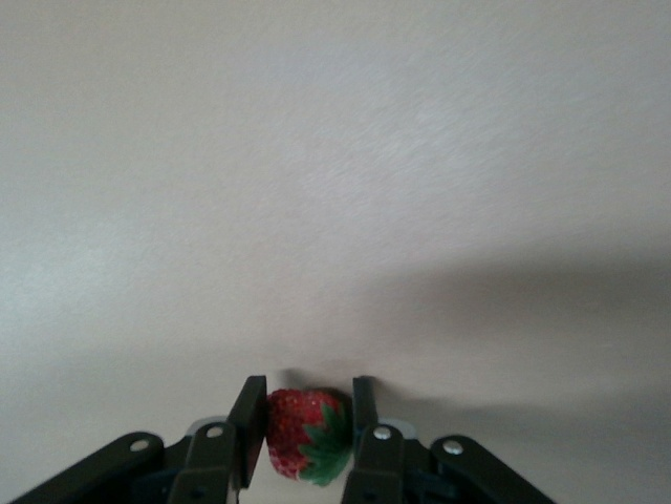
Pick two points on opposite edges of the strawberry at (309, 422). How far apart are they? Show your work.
True size ≈ 3.2 cm
Endpoints: (309, 389), (309, 482)
Size in pixels = 482 − 389 = 93 px
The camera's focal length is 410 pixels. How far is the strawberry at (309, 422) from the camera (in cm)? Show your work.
Distance from the camera = focal length × true size ÷ size in pixels = 410 × 3.2 ÷ 93 = 14.1 cm
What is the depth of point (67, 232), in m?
0.20
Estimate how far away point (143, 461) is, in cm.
10.3
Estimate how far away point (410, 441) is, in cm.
12.2
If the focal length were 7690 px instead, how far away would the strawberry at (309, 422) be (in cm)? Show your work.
Distance from the camera = focal length × true size ÷ size in pixels = 7690 × 3.2 ÷ 93 = 264.6 cm
